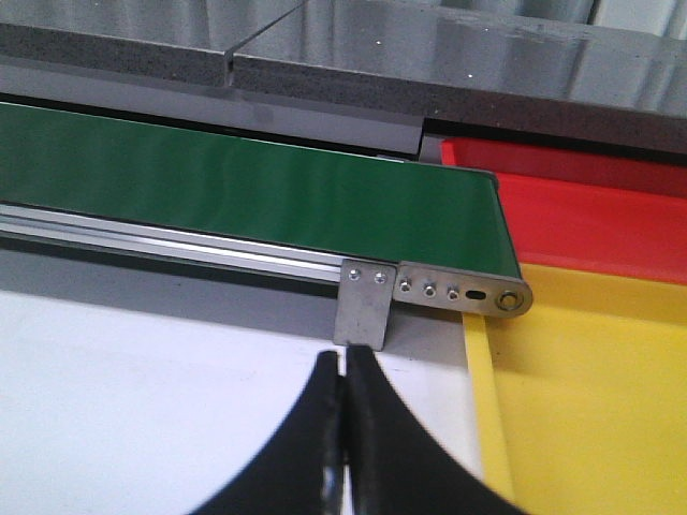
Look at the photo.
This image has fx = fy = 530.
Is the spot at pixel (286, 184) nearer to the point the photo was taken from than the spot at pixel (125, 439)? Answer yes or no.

No.

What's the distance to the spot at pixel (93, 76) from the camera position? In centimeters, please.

Around 62.1 centimeters.

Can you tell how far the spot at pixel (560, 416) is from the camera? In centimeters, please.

Around 31.4 centimeters.

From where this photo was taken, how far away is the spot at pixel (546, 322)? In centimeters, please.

Around 38.6 centimeters.

